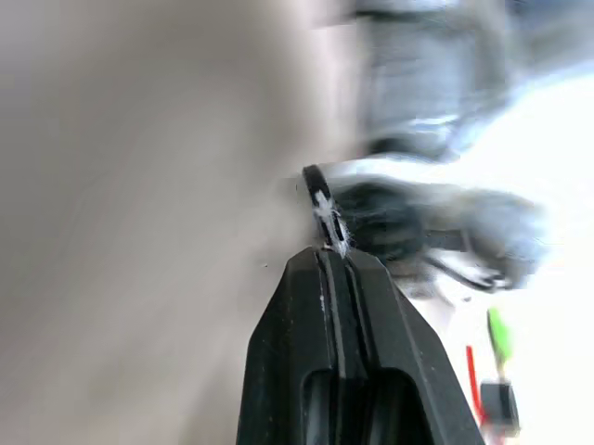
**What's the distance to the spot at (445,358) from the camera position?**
0.062 m.

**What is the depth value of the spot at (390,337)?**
0.060 m.

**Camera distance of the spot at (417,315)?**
0.068 m.

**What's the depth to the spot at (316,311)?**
0.064 m.

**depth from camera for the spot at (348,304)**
0.067 m.

